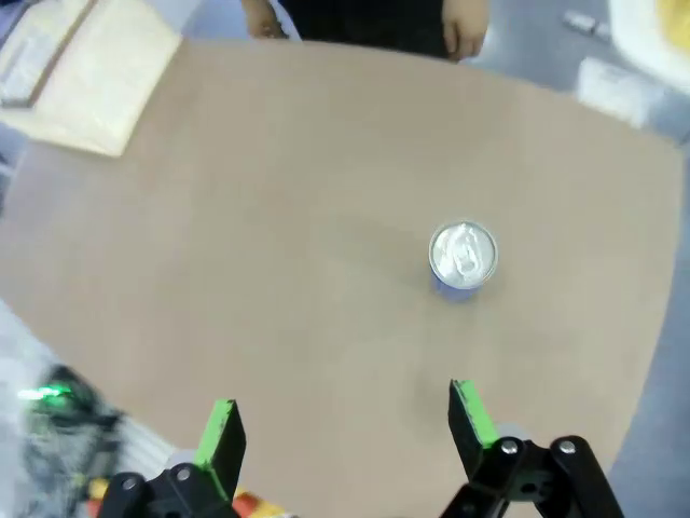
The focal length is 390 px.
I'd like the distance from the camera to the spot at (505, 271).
34.4 centimetres.
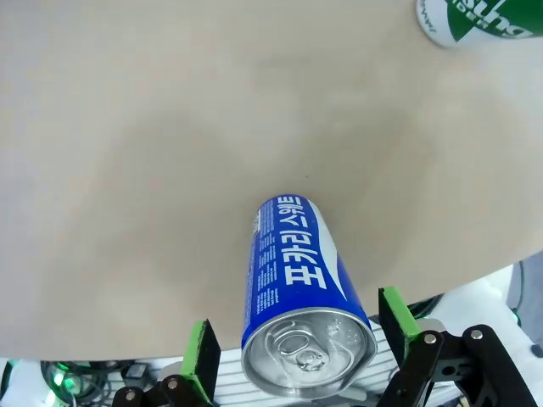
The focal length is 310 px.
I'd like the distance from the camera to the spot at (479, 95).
20.0 centimetres.
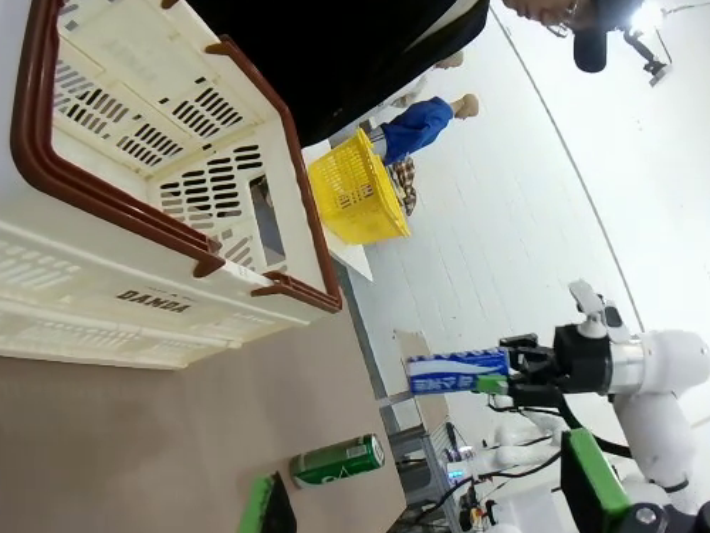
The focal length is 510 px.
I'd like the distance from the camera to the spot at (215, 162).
58.6 centimetres.
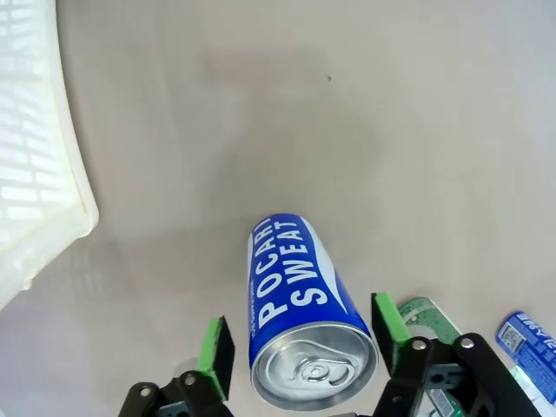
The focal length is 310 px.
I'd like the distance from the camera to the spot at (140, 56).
18.0 centimetres.
